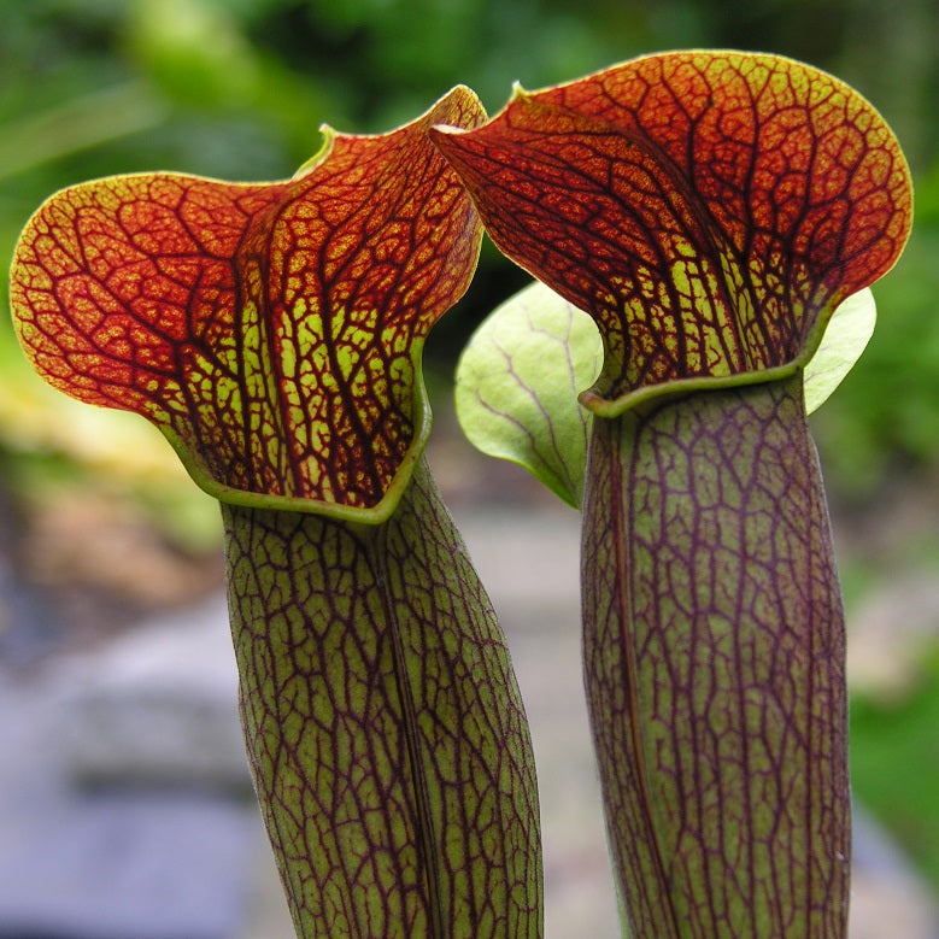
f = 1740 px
Question: how big is the green leaf in background at (568,361) lengthwise
[A] 5.5cm
[B] 1.1cm
[C] 1.8cm
[D] 3.2cm
Answer: [A] 5.5cm

